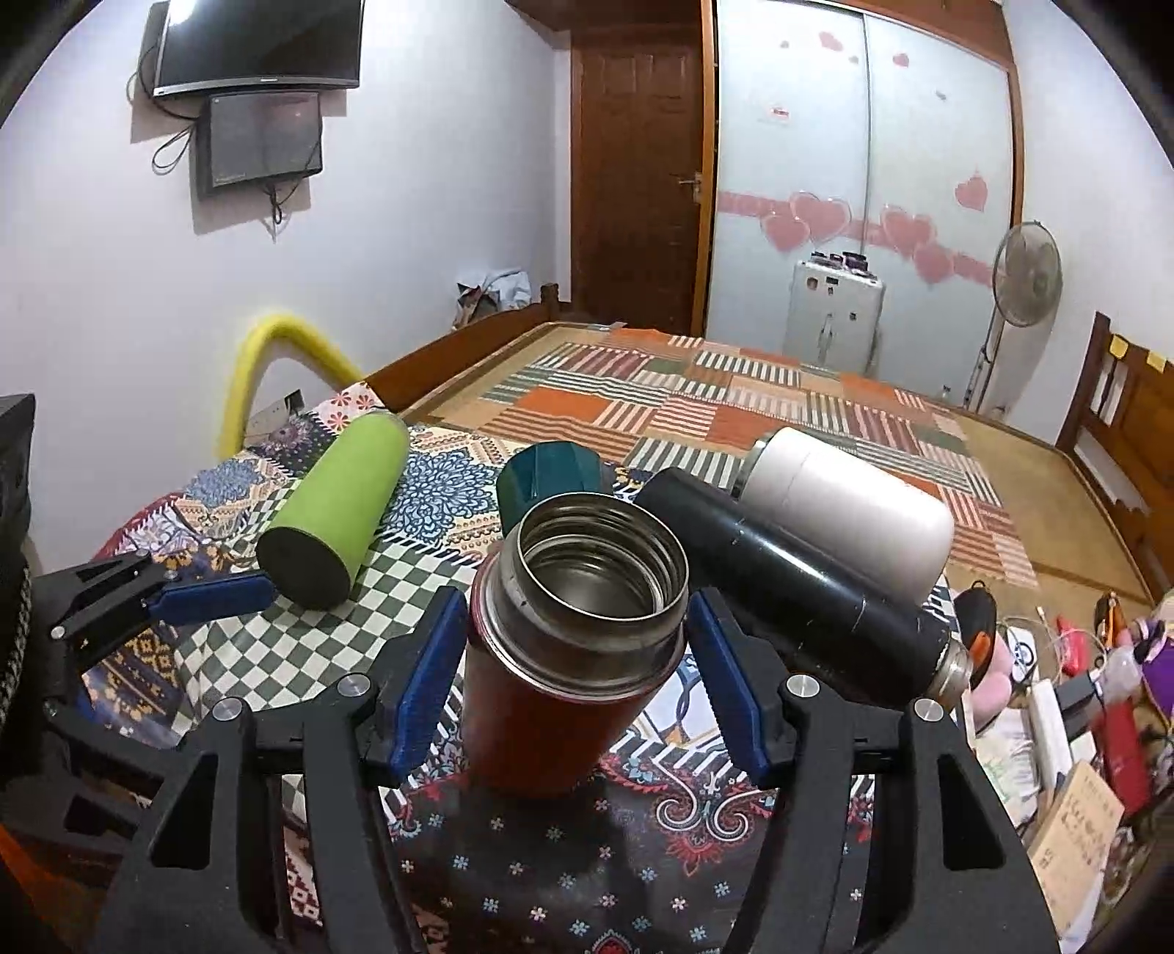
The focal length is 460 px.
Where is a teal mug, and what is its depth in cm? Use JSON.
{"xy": [551, 470], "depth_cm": 25.7}
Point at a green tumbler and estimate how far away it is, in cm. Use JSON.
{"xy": [338, 507], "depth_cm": 25.0}
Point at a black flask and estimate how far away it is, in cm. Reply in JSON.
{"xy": [800, 595], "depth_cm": 19.2}
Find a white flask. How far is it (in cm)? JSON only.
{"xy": [844, 507], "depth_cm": 22.2}
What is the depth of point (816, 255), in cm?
148.2
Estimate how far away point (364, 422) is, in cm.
33.8
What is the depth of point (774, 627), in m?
0.199
